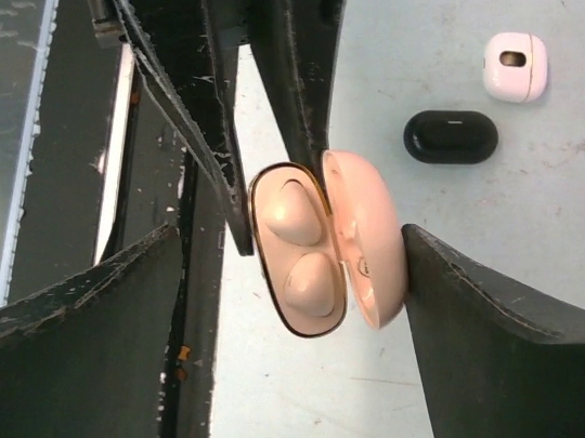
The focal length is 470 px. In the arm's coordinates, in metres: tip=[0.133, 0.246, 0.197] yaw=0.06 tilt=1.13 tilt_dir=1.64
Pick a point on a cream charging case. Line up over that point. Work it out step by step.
Cream charging case: pixel (327, 235)
Where the gripper would land: (286, 234)
Error right in the image ~ 0.012 m
Error up in the image ~ -0.002 m
Image right, in the arm's axes = (cos(yaw), sin(yaw)) = (cos(0.06), sin(0.06)) = (0.998, 0.060)
Image up, in the arm's axes = (-sin(yaw), cos(yaw)) = (-0.060, 0.998)
Move = error right * image right + error up * image up = 0.012 * (0.998, 0.060) + (-0.002) * (-0.060, 0.998) = (0.012, -0.001) m
New position = tip + move = (0.133, 0.246) + (0.012, -0.001) = (0.145, 0.245) m
Distance to move = sqrt(0.012**2 + (-0.001)**2) = 0.012 m
Lined up already (within 0.02 m)? 0.012 < 0.02, so yes
